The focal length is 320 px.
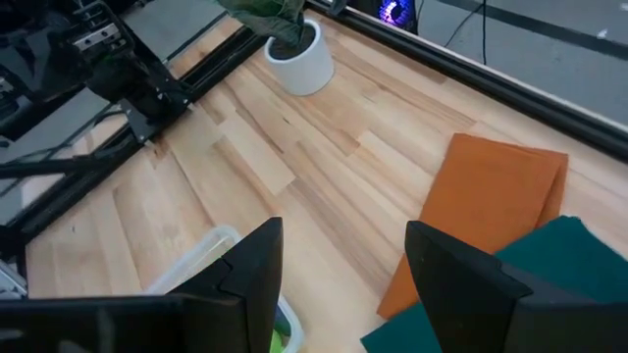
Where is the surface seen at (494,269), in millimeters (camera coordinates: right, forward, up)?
(41, 72, -20)

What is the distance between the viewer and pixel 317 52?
0.48m

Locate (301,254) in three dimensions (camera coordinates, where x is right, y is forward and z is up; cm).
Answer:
(-1.2, 39.8, -9.3)

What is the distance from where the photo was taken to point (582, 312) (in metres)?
0.05

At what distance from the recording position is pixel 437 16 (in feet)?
5.61

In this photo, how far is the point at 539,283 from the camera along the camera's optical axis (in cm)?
6.6

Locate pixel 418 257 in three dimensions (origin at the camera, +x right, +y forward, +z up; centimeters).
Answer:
(3.3, 9.8, -2.4)

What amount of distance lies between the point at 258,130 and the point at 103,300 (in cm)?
50.7

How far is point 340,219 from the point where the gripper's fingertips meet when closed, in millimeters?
296

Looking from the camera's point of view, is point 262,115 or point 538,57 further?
point 538,57

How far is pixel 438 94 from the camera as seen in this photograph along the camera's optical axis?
44.0 centimetres

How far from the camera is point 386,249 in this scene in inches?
14.36

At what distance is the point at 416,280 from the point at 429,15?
198.0cm

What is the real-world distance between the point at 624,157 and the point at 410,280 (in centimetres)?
25.0

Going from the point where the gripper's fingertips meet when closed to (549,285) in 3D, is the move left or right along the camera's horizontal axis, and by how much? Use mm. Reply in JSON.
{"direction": "right", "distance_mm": 39}

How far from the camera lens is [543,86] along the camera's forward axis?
1.31 metres

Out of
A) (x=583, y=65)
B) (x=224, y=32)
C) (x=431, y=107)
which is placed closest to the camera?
(x=431, y=107)

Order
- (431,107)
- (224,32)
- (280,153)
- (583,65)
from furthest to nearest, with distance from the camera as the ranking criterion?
(583,65)
(224,32)
(280,153)
(431,107)

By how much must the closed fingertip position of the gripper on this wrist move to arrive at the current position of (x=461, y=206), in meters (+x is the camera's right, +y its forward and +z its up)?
(0.154, 0.238, -0.010)

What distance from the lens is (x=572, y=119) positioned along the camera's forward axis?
1.132 ft

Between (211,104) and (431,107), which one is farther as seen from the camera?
(211,104)

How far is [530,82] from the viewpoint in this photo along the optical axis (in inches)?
52.65

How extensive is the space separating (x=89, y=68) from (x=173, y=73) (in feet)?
1.13

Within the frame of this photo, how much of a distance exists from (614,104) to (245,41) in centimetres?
137.5

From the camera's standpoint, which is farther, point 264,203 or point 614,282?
point 264,203

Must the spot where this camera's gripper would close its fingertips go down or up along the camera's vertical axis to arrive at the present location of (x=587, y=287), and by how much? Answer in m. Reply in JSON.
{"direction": "down", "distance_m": 0.073}

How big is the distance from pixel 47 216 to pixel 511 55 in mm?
1751
